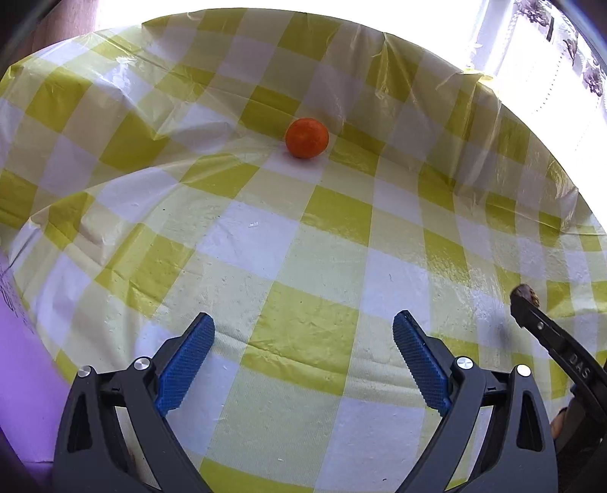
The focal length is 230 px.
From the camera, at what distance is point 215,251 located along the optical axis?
0.481 ft

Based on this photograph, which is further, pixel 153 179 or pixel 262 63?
pixel 262 63

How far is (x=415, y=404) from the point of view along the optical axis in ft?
0.36

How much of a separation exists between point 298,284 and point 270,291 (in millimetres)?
19

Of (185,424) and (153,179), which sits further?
(153,179)

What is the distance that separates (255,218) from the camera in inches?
6.80

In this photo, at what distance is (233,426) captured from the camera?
0.09 m

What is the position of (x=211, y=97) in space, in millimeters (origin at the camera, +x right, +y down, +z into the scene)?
(-109, -180, 212)

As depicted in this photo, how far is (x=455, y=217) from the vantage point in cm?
24.4

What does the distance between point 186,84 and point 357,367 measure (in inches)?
12.67

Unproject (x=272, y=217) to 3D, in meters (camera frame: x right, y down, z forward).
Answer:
(-0.025, -0.027, 0.178)

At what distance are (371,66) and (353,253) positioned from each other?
20.7 cm

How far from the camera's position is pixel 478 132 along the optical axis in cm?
20.8

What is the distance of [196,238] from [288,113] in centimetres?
18.6

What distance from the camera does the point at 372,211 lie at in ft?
0.69

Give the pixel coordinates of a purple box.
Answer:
[19,372]

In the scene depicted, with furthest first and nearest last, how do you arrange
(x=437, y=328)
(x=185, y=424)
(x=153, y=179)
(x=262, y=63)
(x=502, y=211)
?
(x=502, y=211) > (x=262, y=63) > (x=153, y=179) > (x=437, y=328) > (x=185, y=424)

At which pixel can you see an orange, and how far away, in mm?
[306, 137], 215 mm

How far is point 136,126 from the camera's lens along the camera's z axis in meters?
0.16
